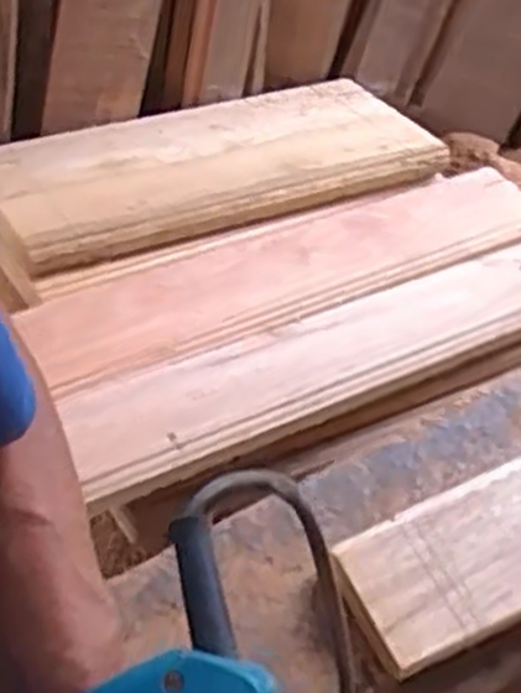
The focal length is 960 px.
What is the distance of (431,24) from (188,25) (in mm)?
308

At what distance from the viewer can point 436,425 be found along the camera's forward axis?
2.567 feet

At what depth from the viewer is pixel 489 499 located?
0.708 metres

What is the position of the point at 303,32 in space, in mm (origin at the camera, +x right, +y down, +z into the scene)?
(54, -378, 1125)

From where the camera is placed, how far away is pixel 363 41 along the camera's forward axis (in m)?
1.153

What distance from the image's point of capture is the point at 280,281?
3.110 ft

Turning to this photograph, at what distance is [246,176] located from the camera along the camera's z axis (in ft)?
3.298

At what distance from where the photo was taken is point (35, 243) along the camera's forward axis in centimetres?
86.9

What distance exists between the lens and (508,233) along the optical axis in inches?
41.90

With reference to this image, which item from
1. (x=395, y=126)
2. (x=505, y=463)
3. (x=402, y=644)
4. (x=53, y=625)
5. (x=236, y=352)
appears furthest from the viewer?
(x=395, y=126)

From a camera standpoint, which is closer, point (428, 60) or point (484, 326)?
point (484, 326)

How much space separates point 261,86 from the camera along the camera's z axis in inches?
44.91

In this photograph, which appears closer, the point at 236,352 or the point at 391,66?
the point at 236,352

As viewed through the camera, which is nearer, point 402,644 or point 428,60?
point 402,644

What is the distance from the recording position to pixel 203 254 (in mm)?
942

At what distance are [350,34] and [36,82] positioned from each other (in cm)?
38.6

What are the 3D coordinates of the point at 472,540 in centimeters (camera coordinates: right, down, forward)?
(13.9, 12.4, 68.8)

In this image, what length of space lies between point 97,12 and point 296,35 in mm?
264

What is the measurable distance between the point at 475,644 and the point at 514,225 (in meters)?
0.541

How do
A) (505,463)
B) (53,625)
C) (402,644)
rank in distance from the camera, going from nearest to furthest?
(53,625) < (402,644) < (505,463)

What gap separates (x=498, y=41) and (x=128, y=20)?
475mm

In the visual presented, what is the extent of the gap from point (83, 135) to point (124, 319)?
0.256m

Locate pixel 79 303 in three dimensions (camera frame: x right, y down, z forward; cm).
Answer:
(-16.7, -4.1, 88.4)
